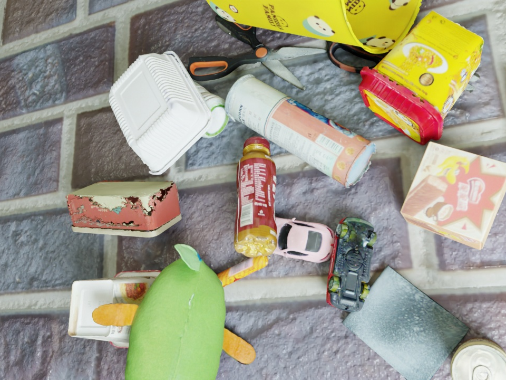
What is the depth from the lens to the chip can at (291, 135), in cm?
67.6
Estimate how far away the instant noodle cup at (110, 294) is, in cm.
70.7
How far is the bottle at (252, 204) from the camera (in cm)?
67.8
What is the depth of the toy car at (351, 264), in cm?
62.0
